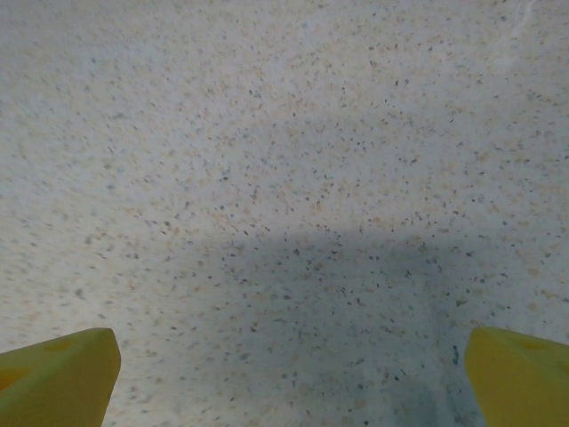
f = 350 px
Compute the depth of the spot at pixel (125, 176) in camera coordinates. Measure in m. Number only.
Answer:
0.221
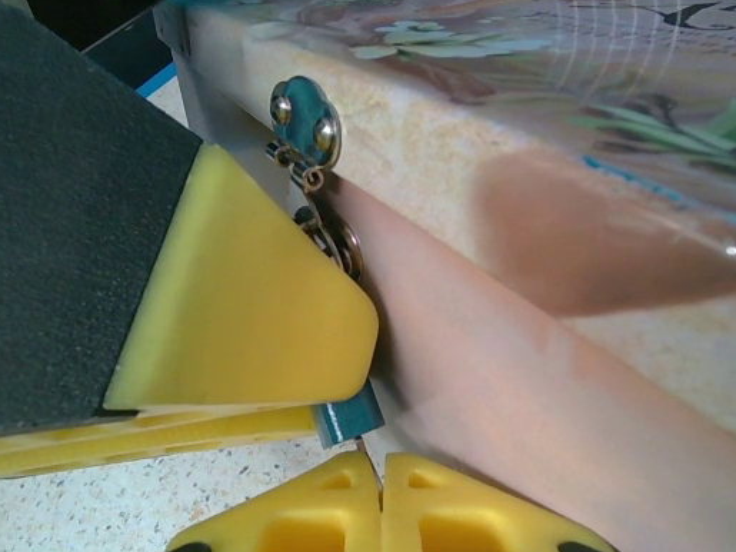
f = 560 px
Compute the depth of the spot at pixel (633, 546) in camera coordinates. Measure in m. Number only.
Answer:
0.062
